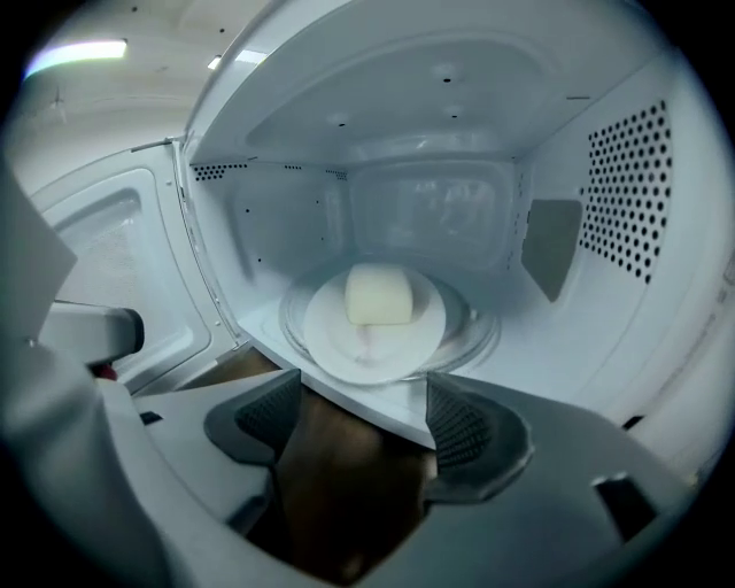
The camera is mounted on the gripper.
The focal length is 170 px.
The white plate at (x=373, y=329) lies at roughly 6 inches from the camera.
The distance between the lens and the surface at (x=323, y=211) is 11 inches.
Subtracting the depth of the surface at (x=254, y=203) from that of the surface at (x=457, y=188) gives 2 inches.
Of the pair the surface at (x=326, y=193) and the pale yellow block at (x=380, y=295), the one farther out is the surface at (x=326, y=193).
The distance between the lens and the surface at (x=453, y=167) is 9 inches.
